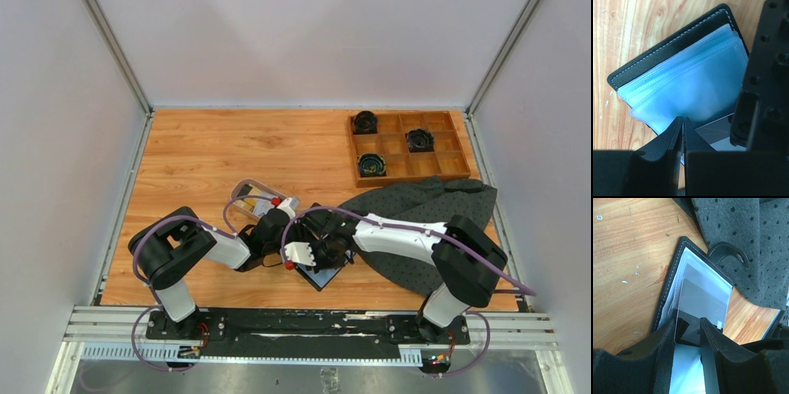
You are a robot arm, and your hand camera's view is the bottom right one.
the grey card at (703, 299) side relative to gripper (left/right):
right
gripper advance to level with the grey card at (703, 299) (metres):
0.029
